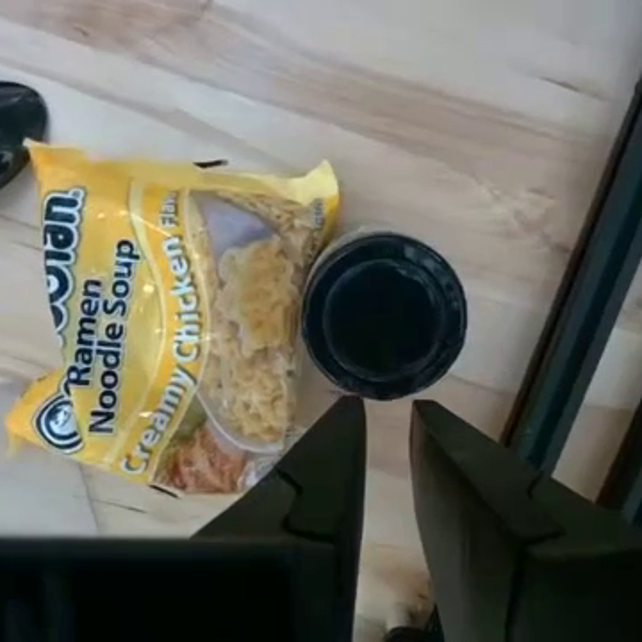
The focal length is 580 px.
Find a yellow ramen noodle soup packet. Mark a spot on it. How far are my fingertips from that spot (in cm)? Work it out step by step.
Where the fingertips would meet: at (392, 421), depth ≈ 10.9 cm
Yellow ramen noodle soup packet: at (182, 243), depth ≈ 21.1 cm
Forward = object depth − fingertip depth = 21.1 − 10.9 = 10.2 cm
Right of the fingertips ≈ -6.6 cm
Down from the fingertips ≈ -4.7 cm
Total distance = √(forward² + right² + down²) = √(10.2² + (-6.6)² + (-4.7)²) = 13.0 cm
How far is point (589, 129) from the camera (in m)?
0.243
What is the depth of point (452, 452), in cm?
8.0
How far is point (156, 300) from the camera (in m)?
0.211
